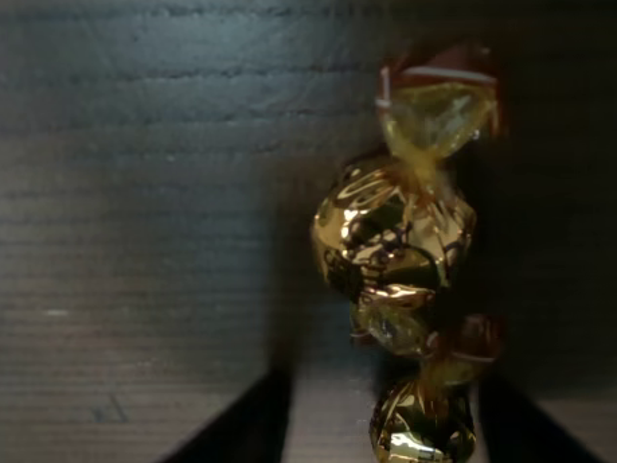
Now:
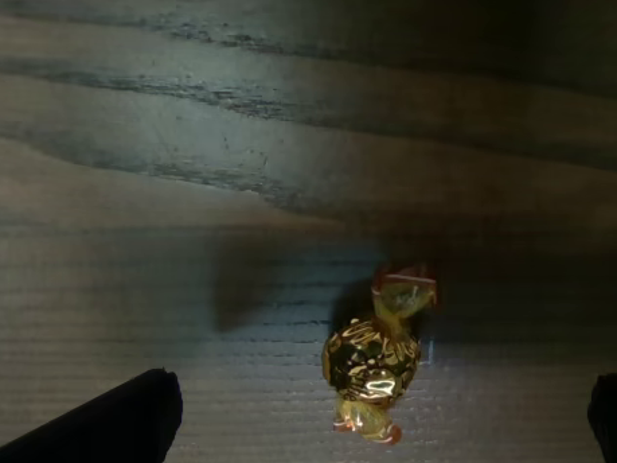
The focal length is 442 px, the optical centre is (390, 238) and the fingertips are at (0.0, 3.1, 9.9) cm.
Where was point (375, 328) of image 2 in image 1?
[392, 179]
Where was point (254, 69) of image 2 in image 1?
out of view
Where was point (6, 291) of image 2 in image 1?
out of view
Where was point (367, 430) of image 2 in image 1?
[399, 343]
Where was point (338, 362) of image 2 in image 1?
[334, 243]
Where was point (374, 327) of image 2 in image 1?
[389, 179]
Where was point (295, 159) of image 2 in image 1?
out of view
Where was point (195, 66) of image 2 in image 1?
out of view
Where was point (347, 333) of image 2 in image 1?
[345, 192]
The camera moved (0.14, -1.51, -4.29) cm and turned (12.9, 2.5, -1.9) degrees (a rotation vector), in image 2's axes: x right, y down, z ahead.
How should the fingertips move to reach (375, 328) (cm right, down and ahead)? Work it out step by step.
Same point in image 1: (392, 179)
Lens distortion: small
Without the rotation = (392, 179) rotated by (-12.9, -2.5, 1.9) degrees = (373, 279)
Parallax in y = 279 - 328 = -49 px
Pixels from centre = 279 - 238 = 41 px
Depth = (focal length * move down - pixels from centre * move ahead) / parallax = (442 * (-1.51) - 41 * (-4.29)) / (-49) = (-667.42 - (-175.89)) / (-49) = -491.53 / (-49) = 10.0 cm
Right of the camera = (x - centre x) * depth / focal length = (375 - 390) * 10.0 / 442 = -0.3 cm
Down from the camera = (y - centre y) * depth / focal length = (328 - 238) * 10.0 / 442 = 2.0 cm
From the fingertips = (right, down, depth) - fingertips = (-0.3, 2.0, 10.0) - (0.0, 3.1, 9.9) = (-0.3, -1.1, 0.1) cm
Between the fingers? maybe
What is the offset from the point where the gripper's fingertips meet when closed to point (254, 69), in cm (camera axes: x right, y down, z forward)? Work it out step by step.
Same point in image 1: out of view, so can't triangulate
Depth by eye ≈ 9.1 cm
Right of the camera = (x - centre x) * depth / focal length = (254 - 390) * 9.1 / 442 = -2.8 cm
Down from the camera = (y - centre y) * depth / focal length = (69 - 238) * 9.1 / 442 = -3.5 cm
From the fingertips = (right, down, depth) - fingertips = (-2.8, -3.5, 9.1) - (0.0, 3.1, 9.9) = (-2.8, -6.6, -0.8) cm
Between the fingers? no
